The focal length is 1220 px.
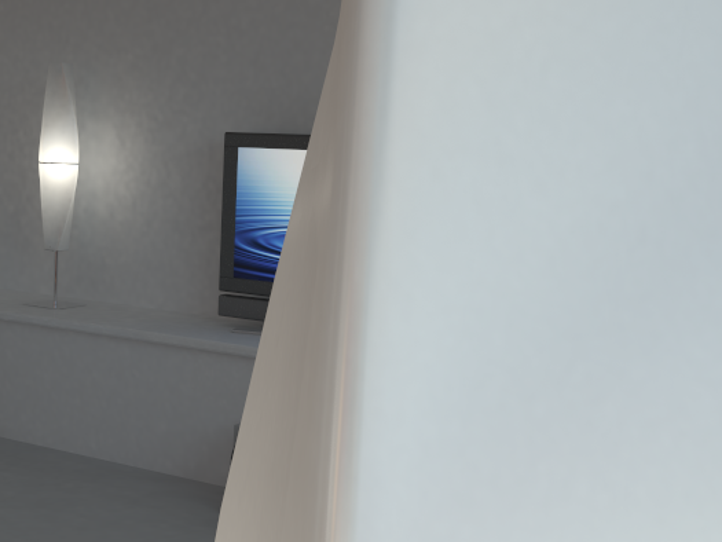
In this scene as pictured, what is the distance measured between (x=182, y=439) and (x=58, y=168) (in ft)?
5.12

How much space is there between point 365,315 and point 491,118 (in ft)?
0.18

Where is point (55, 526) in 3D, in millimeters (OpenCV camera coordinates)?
(-1190, 998, 4683)

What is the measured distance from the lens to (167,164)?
6152mm

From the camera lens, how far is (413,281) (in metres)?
0.29

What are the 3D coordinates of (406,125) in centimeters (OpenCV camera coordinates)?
(1, -3, 29)

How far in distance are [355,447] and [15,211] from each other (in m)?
6.66

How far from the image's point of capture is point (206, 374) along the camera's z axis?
5.39 m

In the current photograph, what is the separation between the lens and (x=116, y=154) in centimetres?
630

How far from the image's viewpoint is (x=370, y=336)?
0.29 meters

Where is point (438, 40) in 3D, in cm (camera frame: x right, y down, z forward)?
(2, -6, 29)

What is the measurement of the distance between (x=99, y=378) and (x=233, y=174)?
1155 millimetres

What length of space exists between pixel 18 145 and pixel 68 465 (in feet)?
6.54

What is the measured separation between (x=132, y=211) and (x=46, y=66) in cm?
98

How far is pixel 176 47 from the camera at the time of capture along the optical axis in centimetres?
608

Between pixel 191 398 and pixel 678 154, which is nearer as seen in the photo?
pixel 678 154

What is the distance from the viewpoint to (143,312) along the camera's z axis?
6067mm

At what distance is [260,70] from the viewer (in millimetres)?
5858

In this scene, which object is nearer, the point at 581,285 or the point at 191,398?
the point at 581,285

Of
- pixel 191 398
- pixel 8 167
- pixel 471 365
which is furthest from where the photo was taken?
pixel 8 167

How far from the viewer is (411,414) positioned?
0.29 m

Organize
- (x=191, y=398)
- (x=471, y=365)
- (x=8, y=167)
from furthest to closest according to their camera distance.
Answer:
1. (x=8, y=167)
2. (x=191, y=398)
3. (x=471, y=365)
